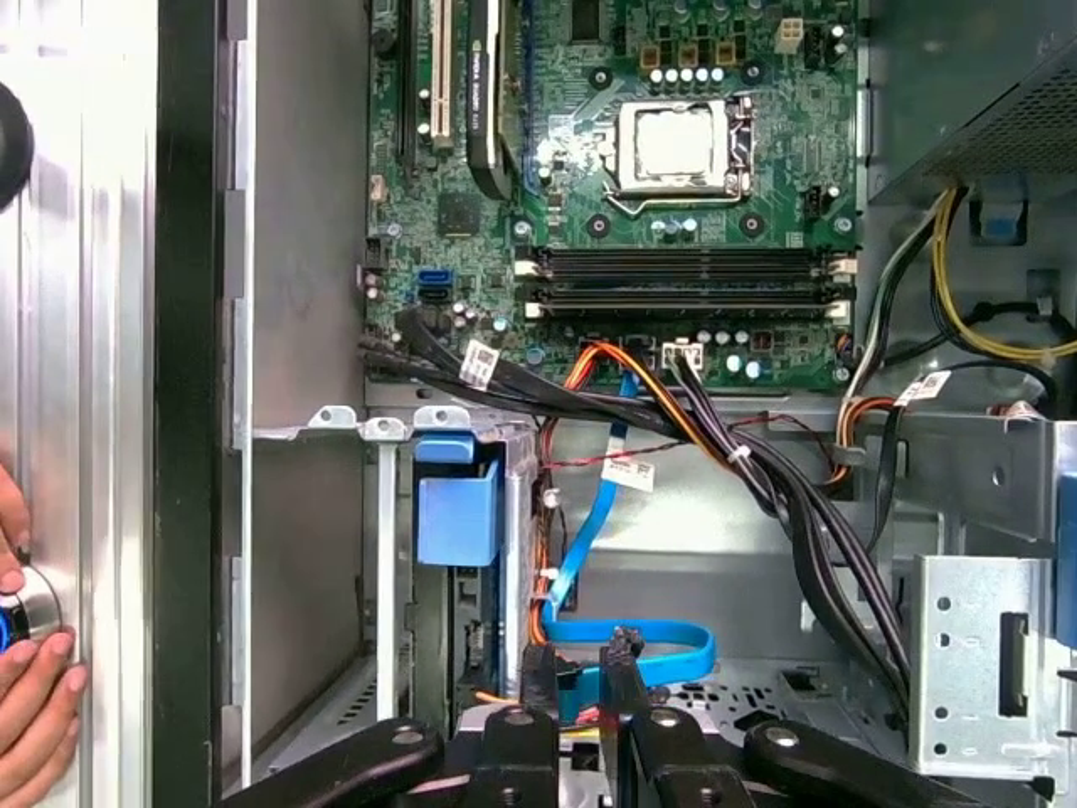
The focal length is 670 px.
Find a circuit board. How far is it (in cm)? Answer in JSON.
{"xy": [749, 74], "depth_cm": 32.4}
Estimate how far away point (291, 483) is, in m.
0.28
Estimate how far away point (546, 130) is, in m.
0.34
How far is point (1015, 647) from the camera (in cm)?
17.9
